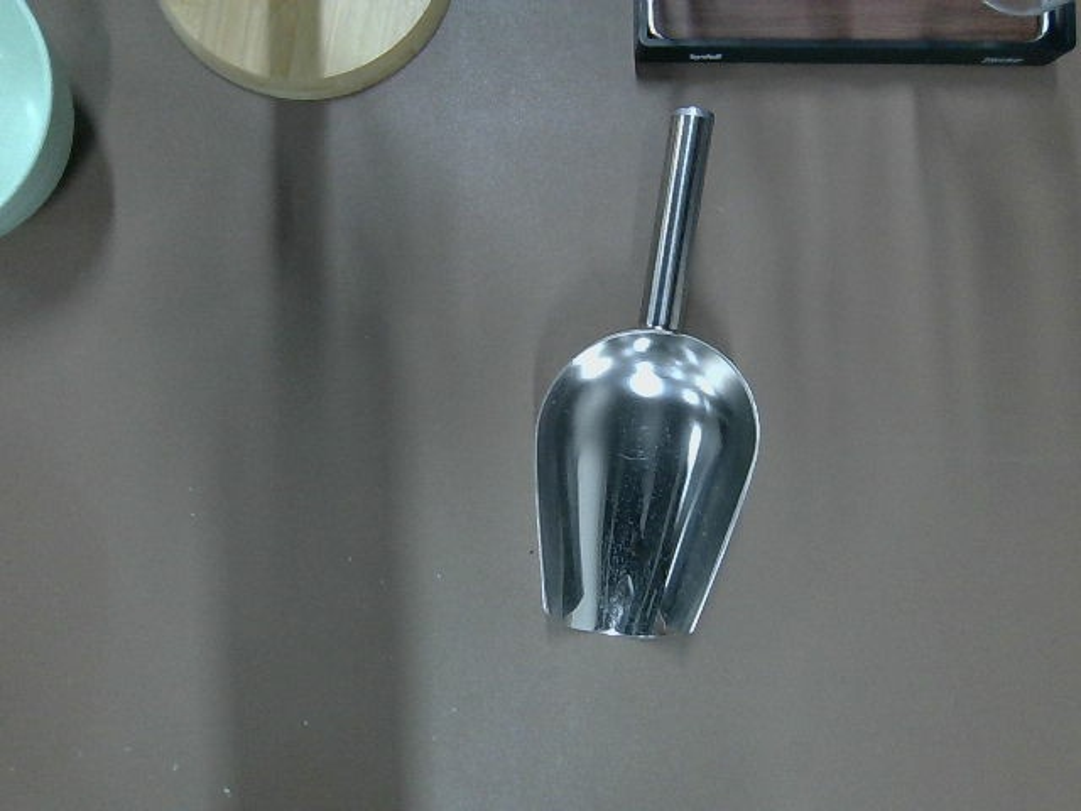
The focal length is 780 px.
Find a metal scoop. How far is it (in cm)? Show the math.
Pixel: (647, 426)
Edge pixels: (561, 371), (738, 371)
Apparent size = 738 - 561 = 177 px
True size ~ 7.6 cm
Depth = focal length * true size / apparent size = 780 * 7.6 / 177 = 33.5 cm
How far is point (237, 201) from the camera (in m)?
0.38
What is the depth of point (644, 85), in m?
0.39
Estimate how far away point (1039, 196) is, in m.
0.39
